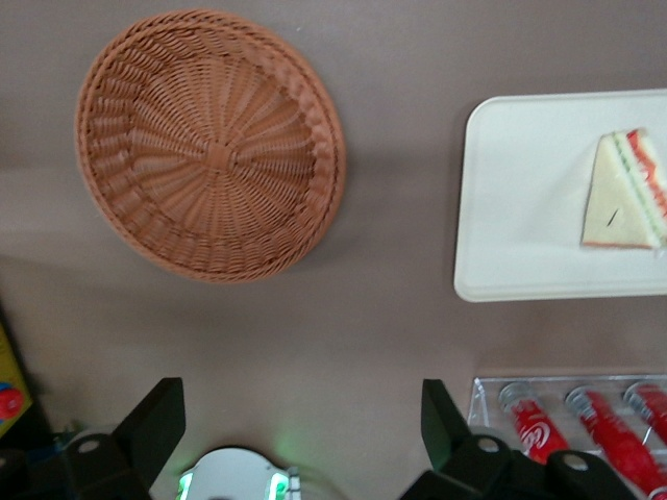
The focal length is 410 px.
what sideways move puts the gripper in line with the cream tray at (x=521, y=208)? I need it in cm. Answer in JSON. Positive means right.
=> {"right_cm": 25.1}
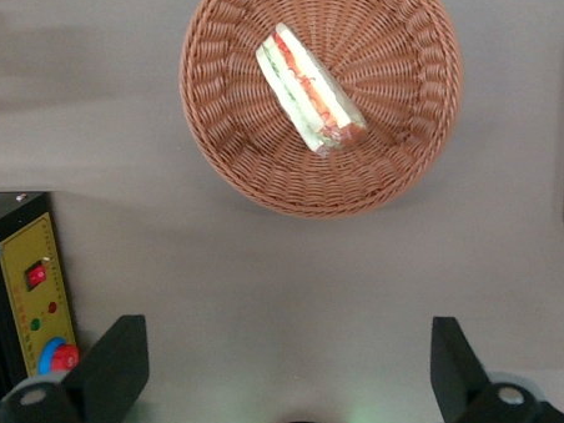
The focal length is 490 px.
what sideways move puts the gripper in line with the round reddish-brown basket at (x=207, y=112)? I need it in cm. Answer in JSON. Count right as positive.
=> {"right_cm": -11.8}
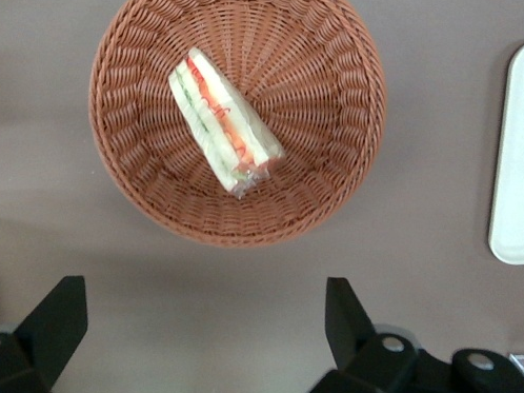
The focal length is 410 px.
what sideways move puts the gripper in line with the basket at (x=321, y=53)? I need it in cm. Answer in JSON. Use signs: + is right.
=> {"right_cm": 9.8}
